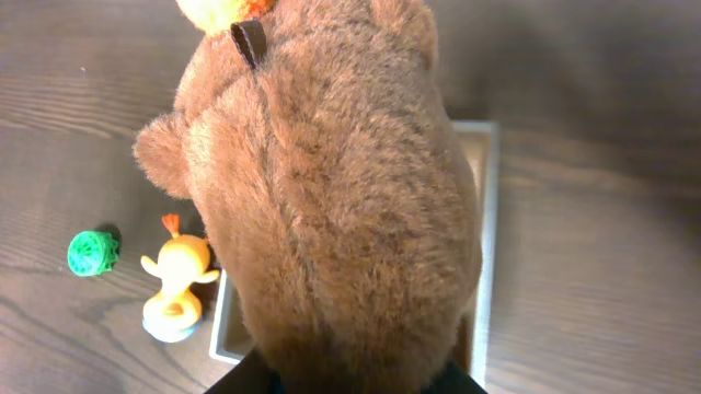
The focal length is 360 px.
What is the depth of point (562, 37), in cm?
32.4
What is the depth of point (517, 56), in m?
0.332
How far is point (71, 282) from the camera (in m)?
0.434
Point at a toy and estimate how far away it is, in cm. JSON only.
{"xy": [173, 306], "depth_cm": 33.8}
